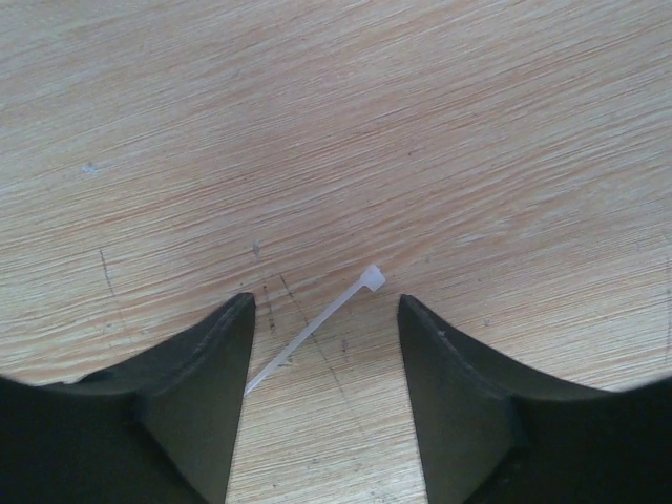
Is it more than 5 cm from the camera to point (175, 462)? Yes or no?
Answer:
Yes.
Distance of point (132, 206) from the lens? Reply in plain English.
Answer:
I'd say 15.8 cm.
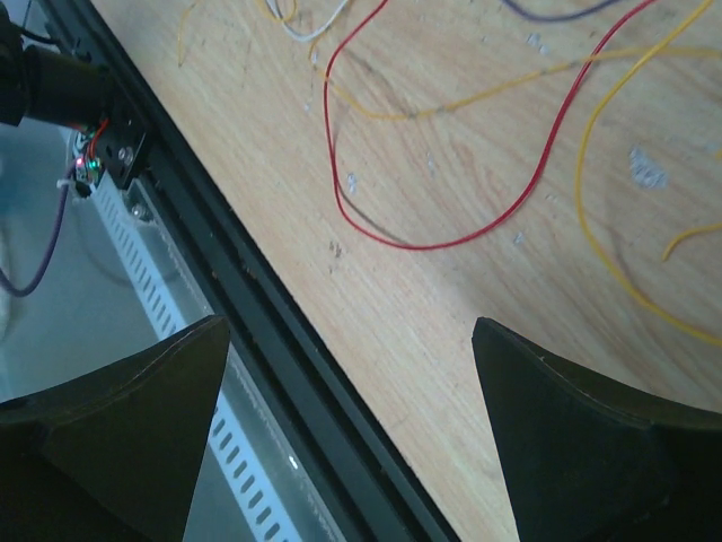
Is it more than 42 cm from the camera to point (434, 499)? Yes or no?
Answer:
No.
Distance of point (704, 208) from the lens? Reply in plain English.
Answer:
I'd say 15.3 cm.
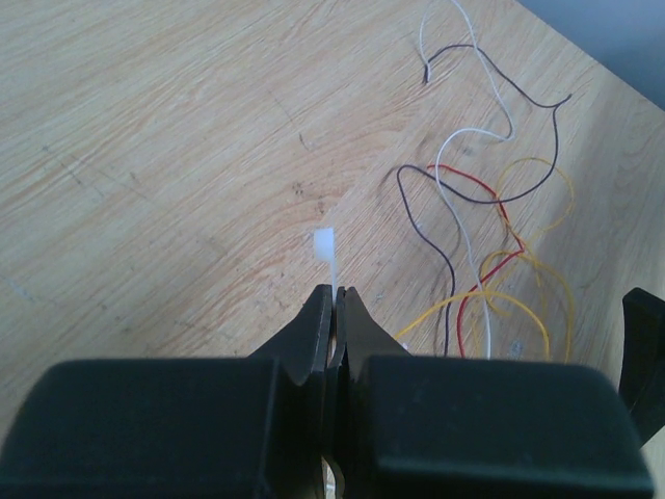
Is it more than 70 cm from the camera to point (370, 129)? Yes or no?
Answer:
No.
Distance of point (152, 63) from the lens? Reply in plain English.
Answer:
I'd say 28.5 cm.
